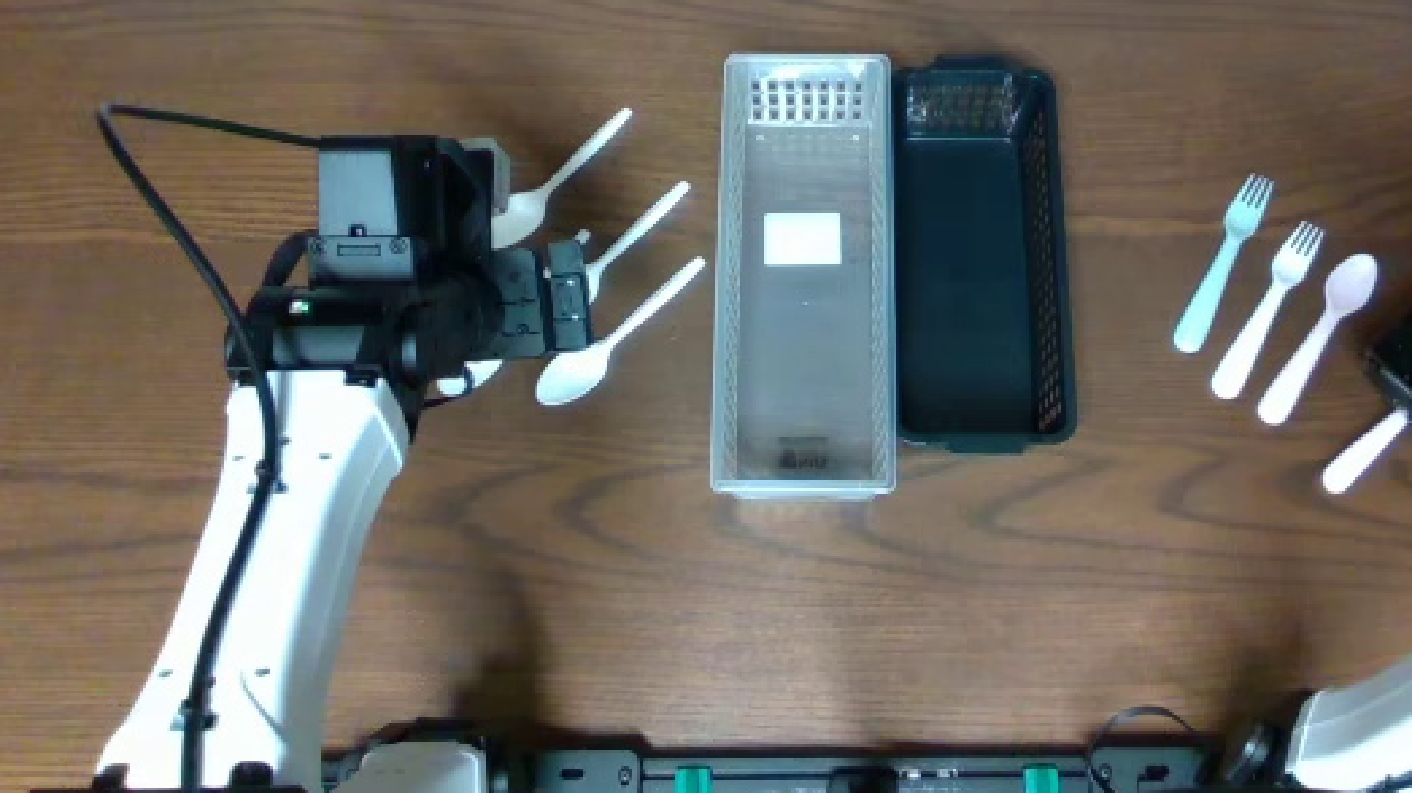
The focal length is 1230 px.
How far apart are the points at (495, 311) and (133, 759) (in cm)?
33.2
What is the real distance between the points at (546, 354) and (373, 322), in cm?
18.5
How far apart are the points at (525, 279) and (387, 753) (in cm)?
27.3
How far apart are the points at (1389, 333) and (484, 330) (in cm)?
59.7
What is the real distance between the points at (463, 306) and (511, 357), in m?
0.066
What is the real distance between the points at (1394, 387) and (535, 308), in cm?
57.3
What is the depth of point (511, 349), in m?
0.718
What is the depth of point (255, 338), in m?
0.534
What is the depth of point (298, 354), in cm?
52.7
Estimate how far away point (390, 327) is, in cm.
53.7
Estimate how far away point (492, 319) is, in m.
0.699
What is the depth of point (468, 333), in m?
0.667
